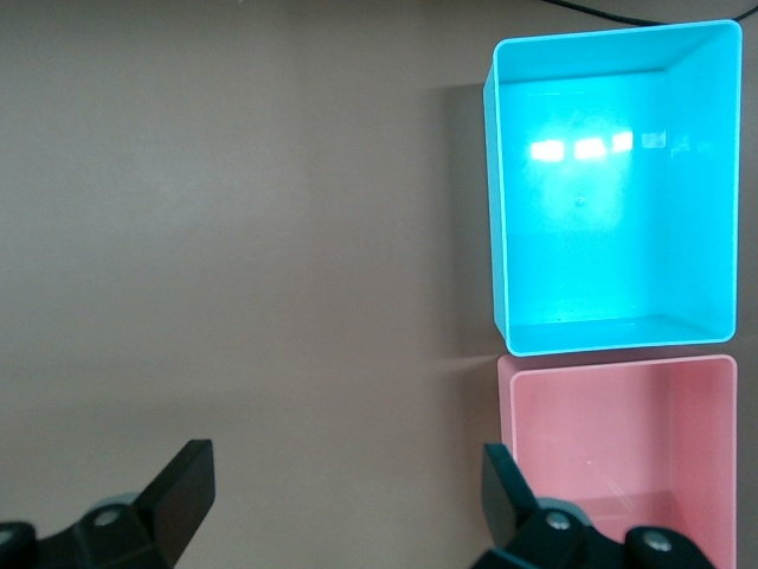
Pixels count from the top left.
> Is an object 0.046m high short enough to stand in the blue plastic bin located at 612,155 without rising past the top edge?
Yes
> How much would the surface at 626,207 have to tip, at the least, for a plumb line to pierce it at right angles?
Approx. 0 degrees
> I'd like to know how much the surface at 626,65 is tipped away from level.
Approx. 83 degrees
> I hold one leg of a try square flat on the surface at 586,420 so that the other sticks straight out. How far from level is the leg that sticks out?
Approx. 90 degrees
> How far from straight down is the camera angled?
Approx. 7 degrees
